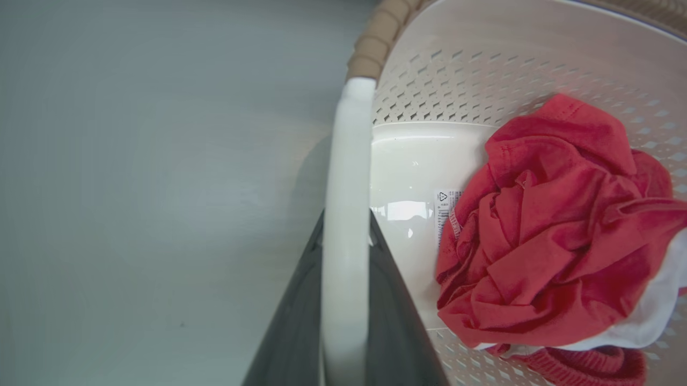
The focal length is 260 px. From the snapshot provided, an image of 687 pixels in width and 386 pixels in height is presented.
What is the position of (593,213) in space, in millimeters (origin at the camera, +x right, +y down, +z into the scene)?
(158, 7, 160)

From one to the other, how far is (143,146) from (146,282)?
101 mm

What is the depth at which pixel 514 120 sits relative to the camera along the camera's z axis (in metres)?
0.20

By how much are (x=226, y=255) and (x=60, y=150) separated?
0.14 meters

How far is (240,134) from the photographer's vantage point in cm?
20.3

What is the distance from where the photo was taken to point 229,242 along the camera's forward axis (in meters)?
0.20

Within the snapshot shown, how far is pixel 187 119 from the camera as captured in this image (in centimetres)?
19.3

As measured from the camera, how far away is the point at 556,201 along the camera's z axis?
0.17 metres

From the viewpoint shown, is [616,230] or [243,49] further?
[243,49]

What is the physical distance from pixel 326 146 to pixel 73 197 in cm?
18.8

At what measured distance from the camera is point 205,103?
19.5 cm

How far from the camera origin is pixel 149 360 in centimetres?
18.9

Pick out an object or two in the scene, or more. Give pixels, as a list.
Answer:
- handles (346,160)

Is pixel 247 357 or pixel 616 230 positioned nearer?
pixel 616 230

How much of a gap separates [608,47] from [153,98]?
292 millimetres

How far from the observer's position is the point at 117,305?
184 mm

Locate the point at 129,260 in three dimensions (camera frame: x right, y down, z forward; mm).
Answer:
(-159, 43, 185)
